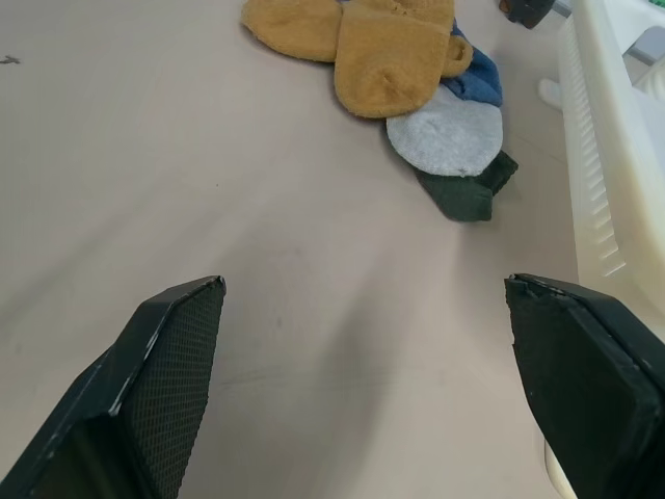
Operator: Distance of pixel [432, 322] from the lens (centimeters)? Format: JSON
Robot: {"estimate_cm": 20.5}
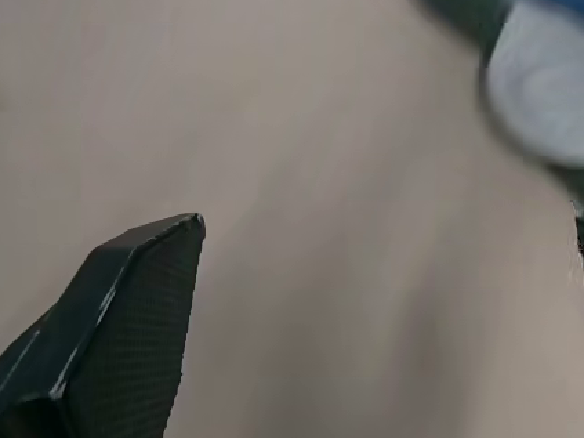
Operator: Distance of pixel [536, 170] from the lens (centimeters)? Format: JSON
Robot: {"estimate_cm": 23.3}
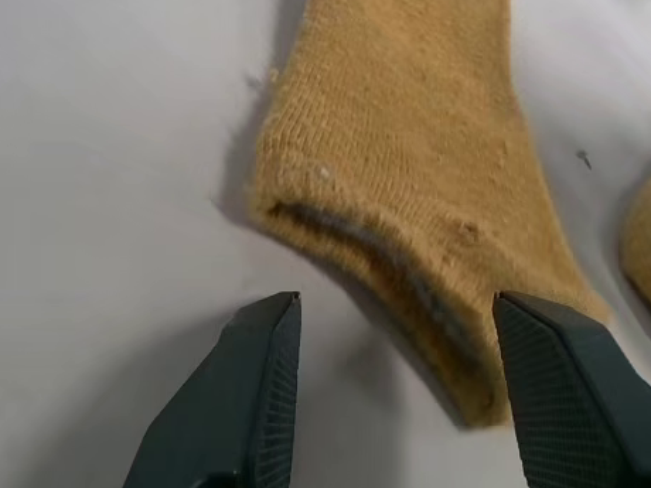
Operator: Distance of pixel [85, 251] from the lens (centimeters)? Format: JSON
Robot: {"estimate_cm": 9.4}
